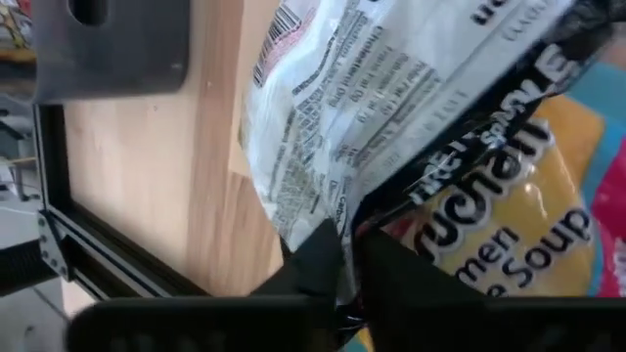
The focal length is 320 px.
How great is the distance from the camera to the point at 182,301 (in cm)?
3.6

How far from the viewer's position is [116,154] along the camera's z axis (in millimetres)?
272

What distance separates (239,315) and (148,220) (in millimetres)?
268

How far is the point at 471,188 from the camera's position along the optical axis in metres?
0.09

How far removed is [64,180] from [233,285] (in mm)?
244

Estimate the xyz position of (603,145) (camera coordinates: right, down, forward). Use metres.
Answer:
(0.078, -0.009, 0.085)

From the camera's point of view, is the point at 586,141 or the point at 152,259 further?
the point at 152,259

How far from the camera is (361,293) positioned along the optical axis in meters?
0.09

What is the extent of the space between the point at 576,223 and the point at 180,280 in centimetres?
25.4

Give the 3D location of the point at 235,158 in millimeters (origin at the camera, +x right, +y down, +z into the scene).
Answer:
(-50, -12, 197)

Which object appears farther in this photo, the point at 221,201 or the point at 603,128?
the point at 221,201

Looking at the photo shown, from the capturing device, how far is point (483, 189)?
0.09 m

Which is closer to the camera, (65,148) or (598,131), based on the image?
(598,131)

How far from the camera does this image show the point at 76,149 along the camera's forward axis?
0.31 meters

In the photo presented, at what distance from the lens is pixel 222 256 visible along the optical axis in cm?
22.3

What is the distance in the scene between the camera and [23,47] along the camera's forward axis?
220mm

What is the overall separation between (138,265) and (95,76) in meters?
0.17

